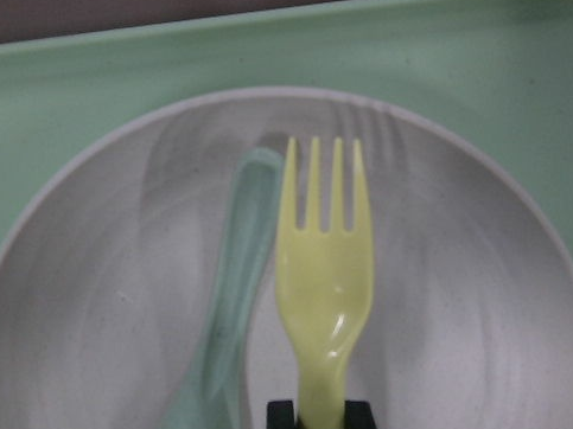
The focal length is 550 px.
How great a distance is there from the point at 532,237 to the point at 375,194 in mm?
52

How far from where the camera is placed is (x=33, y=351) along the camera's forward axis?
0.630 ft

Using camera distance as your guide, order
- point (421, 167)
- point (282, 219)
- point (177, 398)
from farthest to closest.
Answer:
point (177, 398) → point (421, 167) → point (282, 219)

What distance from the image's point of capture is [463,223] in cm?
18.8

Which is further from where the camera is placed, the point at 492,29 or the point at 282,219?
the point at 492,29

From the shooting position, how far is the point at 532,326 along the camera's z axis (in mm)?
187

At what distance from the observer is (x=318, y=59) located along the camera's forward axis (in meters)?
0.189

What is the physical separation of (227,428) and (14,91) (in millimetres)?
144

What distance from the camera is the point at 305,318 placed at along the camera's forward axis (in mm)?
154

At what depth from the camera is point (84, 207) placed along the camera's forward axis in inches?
7.20

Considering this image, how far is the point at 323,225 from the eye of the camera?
0.569ft

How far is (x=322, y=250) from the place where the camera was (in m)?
0.160

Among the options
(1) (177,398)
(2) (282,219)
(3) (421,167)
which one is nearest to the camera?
(2) (282,219)

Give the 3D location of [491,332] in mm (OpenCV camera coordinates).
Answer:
(73, 42, 195)

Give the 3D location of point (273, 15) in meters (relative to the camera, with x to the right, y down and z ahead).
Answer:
(-0.004, -0.066, 0.186)

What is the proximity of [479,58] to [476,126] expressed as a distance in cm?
2.2

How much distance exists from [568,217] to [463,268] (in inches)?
1.65

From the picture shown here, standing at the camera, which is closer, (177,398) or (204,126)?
(204,126)

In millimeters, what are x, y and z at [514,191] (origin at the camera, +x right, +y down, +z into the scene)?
(71, -7, 173)

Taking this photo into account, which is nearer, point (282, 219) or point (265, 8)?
point (282, 219)

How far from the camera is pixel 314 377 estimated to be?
0.486ft

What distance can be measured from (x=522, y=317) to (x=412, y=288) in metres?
0.038

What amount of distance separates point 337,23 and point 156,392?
148 mm
